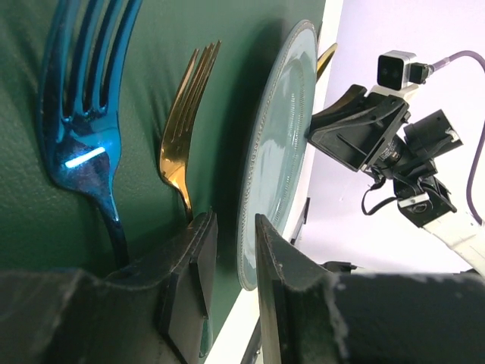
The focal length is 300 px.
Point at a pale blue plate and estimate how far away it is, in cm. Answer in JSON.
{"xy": [278, 142], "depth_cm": 28.4}
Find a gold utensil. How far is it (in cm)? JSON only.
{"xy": [177, 136], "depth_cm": 11.9}
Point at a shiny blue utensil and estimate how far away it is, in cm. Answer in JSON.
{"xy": [78, 128], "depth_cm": 7.5}
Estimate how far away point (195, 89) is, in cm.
12.2
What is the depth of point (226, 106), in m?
0.17
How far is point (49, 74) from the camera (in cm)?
6.5
